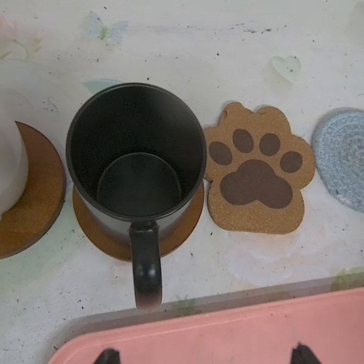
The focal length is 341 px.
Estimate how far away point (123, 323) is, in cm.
26.2
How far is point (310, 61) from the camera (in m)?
0.380
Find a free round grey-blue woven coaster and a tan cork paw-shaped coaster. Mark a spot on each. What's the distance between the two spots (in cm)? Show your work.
Free round grey-blue woven coaster: at (361, 161), depth ≈ 34.1 cm
Tan cork paw-shaped coaster: at (256, 175), depth ≈ 31.5 cm
Gap across the image ≈ 10.9 cm
Depth gap = 34.1 − 31.5 = 2.6 cm
Distance = √(gap across the image² + depth gap²) = √(10.9² + 2.6²) = 11.2 cm
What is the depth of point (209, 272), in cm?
28.6
